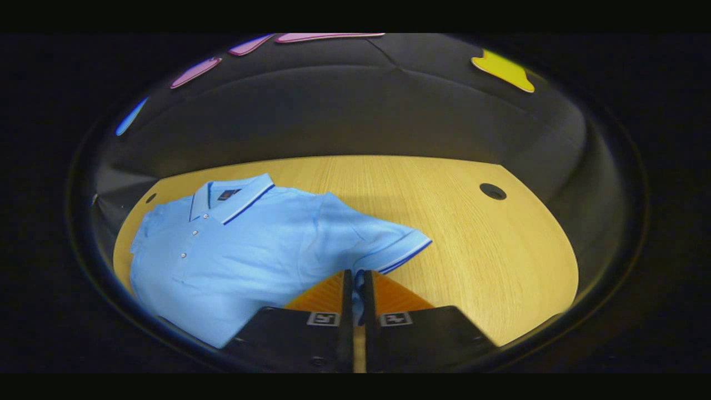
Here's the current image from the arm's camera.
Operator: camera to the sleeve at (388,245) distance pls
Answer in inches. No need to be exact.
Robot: 7
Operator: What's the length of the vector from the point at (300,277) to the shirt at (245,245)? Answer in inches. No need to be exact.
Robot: 4
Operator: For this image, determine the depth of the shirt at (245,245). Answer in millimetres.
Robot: 174
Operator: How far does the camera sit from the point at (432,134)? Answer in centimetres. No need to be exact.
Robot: 29
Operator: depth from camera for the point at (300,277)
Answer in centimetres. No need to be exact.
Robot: 15
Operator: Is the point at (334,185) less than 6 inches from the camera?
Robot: no
